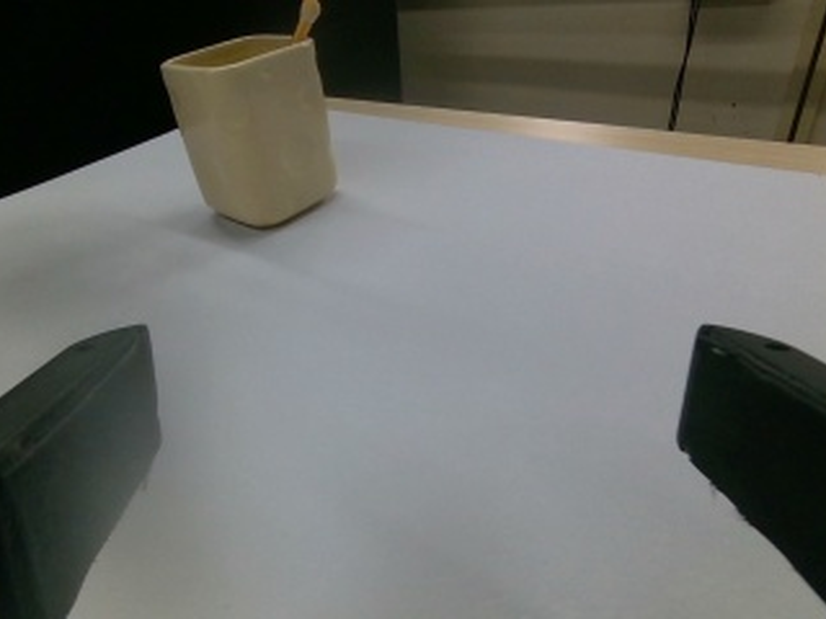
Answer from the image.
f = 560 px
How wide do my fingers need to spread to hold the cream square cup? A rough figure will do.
99 millimeters
